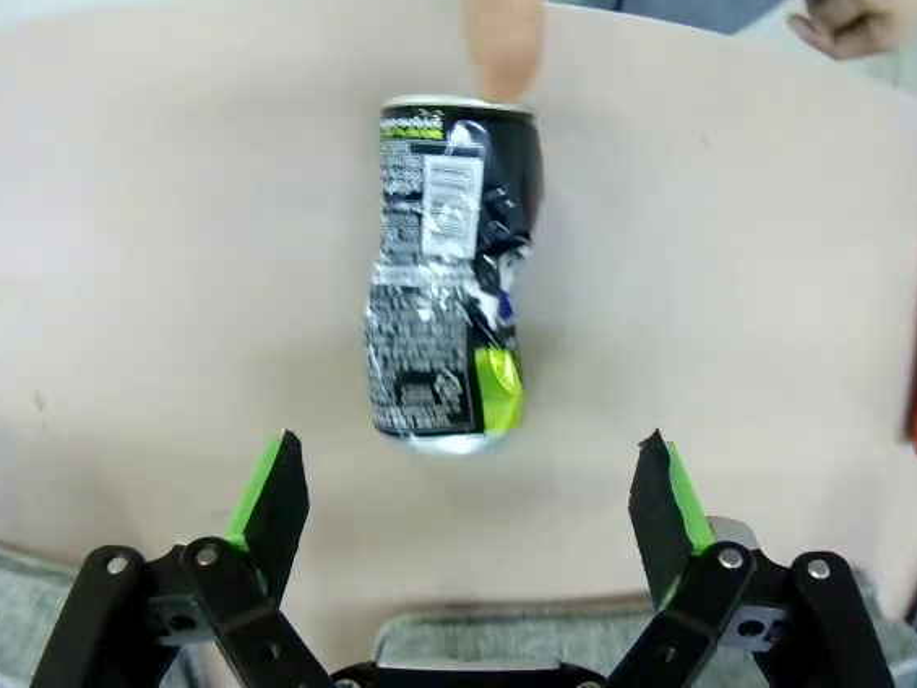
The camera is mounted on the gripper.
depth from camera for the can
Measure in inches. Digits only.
7.0
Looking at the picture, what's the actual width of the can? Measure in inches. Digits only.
1.7
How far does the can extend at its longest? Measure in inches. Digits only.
4.0
